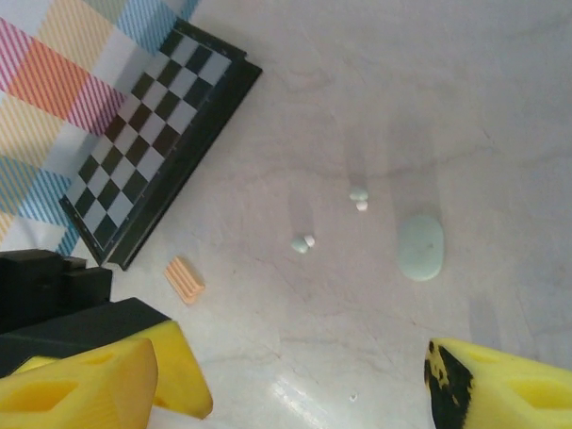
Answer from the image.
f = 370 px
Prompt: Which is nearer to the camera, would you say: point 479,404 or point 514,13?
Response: point 479,404

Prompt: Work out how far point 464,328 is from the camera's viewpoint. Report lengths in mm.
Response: 324 millimetres

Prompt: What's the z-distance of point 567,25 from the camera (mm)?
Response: 347 millimetres

